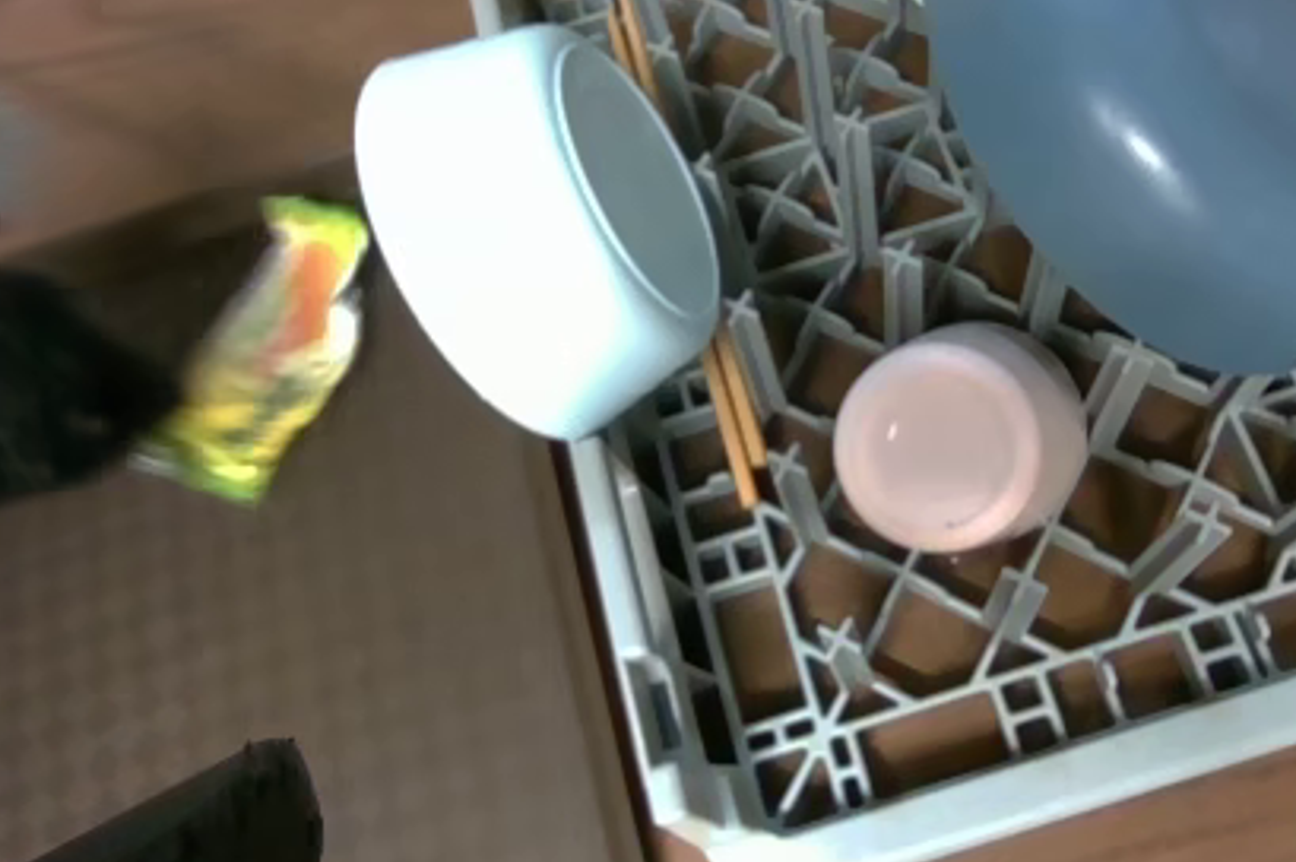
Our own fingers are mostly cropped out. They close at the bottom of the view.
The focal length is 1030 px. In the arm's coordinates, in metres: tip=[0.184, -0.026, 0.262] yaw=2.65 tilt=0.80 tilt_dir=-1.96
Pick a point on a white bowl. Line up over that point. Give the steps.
White bowl: pixel (527, 179)
Where the gripper would land: (886, 837)
Offset right in the picture ~ -0.079 m
Offset up in the picture ~ 0.148 m
Picture right, in the arm's axes = (cos(yaw), sin(yaw)) = (cos(2.65), sin(2.65)) = (-0.882, 0.472)
Picture up, in the arm's axes = (-sin(yaw), cos(yaw)) = (-0.472, -0.882)
Move = offset right * picture right + offset up * picture up = -0.079 * (-0.882, 0.472) + 0.148 * (-0.472, -0.882) = (0.000, -0.168) m
Target = tip + move = (0.184, -0.026) + (0.000, -0.168) = (0.184, -0.194) m
Distance to move = sqrt(0.000**2 + (-0.168)**2) = 0.168 m
Lined up before the move (within 0.02 m)? 0.168 >= 0.02, so no
